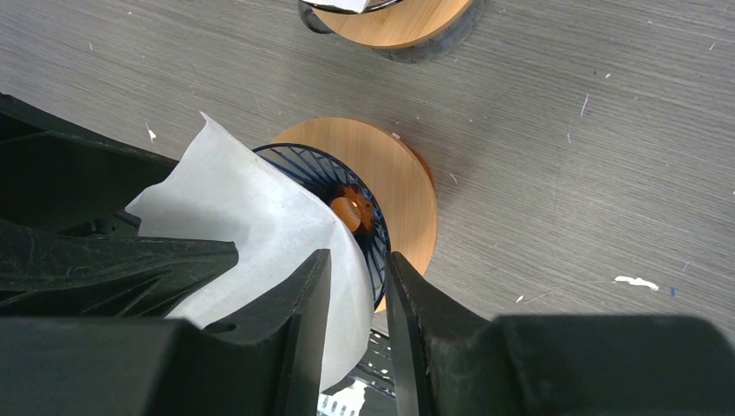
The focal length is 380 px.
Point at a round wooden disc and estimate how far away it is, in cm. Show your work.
Location: (387, 165)
Edges: (313, 119), (436, 232)
Apparent span = sqrt((436 - 313)^2 + (232 - 119)^2) = 167 px
Real span: about 9.2 cm
Depth = focal length * real span / apparent span = 380 * 9.2 / 167 = 20.9 cm
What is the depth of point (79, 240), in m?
0.111
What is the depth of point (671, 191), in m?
0.283
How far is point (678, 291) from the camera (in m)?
0.296
